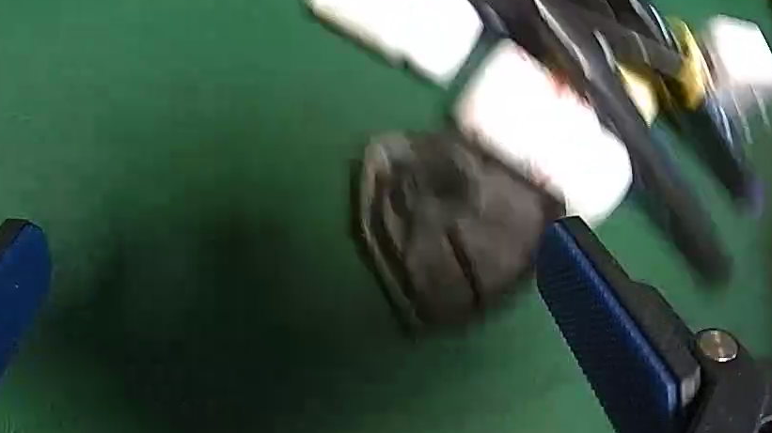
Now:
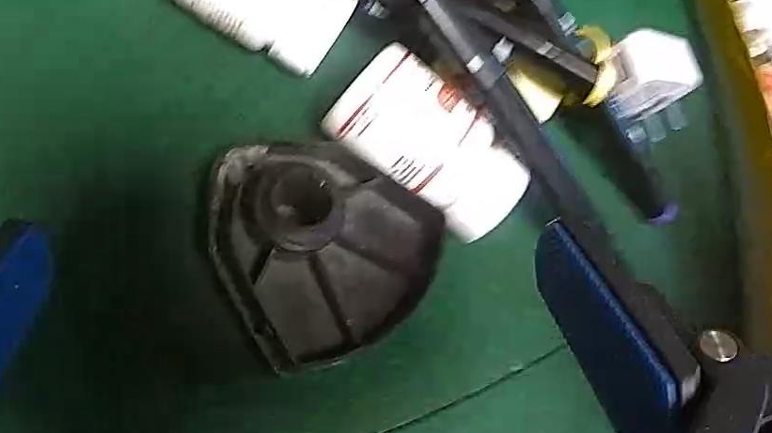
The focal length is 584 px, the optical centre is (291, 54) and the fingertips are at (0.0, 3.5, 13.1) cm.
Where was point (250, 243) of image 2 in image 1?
[401, 224]
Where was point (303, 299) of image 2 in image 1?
[444, 273]
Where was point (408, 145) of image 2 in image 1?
[532, 139]
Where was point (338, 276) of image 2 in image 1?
[473, 256]
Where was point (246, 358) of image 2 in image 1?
[386, 327]
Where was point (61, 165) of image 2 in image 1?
[217, 165]
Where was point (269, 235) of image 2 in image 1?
[417, 216]
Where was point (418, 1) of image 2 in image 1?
[532, 9]
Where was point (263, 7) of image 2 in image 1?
[396, 18]
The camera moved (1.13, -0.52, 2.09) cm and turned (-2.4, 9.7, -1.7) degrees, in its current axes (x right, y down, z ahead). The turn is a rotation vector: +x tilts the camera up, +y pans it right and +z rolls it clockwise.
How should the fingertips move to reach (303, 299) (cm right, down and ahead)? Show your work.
In image 1: (444, 273)
Lens distortion: too large to triangulate
Depth by eye ≈ 14.9 cm
Right of the camera ≈ 0.3 cm
Down from the camera ≈ 6.7 cm
Offset = (right, down, depth) - fingertips = (0.3, 6.7, 14.9) - (0.0, 3.5, 13.1) = (0.3, 3.2, 1.8) cm
Between the fingers? no
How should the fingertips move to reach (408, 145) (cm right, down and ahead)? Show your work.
In image 1: (532, 139)
Lens distortion: too large to triangulate
Depth by eye ≈ 16.0 cm
Right of the camera = (x - centre x) · depth / focal length = (408 - 291) · 16.0 / 584 = 3.2 cm
Down from the camera = (y - centre y) · depth / focal length = (145 - 54) · 16.0 / 584 = 2.5 cm
Offset = (right, down, depth) - fingertips = (3.2, 2.5, 16.0) - (0.0, 3.5, 13.1) = (3.2, -1.0, 2.9) cm
Between the fingers? no
